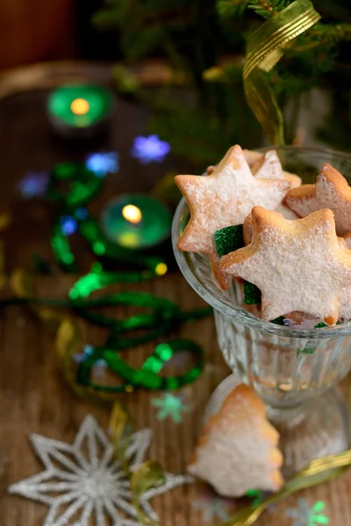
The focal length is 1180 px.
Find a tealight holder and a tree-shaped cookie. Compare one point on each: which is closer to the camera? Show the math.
Tealight holder: at (136, 221), depth ≈ 71.3 cm
Tree-shaped cookie: at (239, 447), depth ≈ 59.2 cm
Comparison: 59.2 < 71.3
Closer to the camera: tree-shaped cookie
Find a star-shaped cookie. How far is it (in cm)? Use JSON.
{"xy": [223, 202], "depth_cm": 53.2}
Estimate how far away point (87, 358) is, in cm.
66.1
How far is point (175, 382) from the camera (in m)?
0.66
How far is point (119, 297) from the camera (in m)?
0.69
